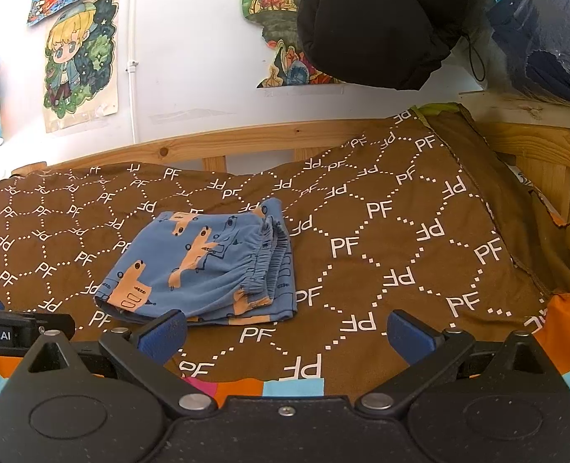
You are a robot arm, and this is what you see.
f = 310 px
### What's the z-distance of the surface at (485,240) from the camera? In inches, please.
11.2 in.

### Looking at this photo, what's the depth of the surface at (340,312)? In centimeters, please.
29.6 cm.

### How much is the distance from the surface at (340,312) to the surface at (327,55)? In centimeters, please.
36.5 cm.

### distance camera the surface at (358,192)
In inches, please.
16.2 in.

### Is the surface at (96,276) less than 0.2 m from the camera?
No.

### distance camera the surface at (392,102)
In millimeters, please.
657 mm.

